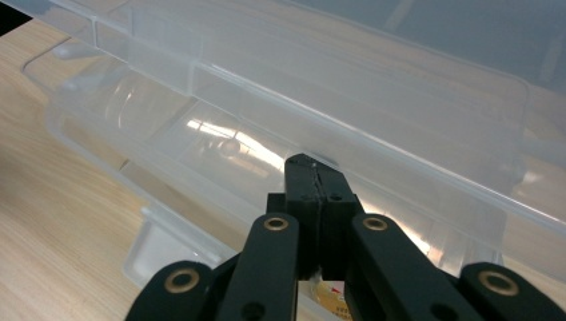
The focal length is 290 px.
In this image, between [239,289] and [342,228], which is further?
[342,228]

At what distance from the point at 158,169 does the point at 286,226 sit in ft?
0.878

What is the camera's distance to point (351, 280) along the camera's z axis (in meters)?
0.079

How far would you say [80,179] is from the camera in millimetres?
301

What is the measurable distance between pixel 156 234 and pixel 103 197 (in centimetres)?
7.4

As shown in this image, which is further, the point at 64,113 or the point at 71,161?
the point at 64,113

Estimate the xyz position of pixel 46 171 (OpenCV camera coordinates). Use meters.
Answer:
(-0.251, 0.012, 0.306)

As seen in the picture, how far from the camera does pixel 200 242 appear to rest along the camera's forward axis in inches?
10.38

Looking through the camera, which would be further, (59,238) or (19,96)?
(19,96)

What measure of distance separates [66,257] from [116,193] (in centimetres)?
6.9

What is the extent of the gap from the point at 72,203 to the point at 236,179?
163 millimetres

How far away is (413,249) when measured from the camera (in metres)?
0.066

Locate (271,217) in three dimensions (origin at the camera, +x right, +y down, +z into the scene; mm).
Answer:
(-3, 16, 80)

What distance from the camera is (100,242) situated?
26.5 cm

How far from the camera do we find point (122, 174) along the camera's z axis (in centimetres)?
29.7

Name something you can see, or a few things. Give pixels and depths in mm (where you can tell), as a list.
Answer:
- box (167, 126): 339 mm
- lid (401, 87)

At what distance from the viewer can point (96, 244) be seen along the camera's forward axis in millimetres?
264

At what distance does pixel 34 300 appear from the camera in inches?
9.40
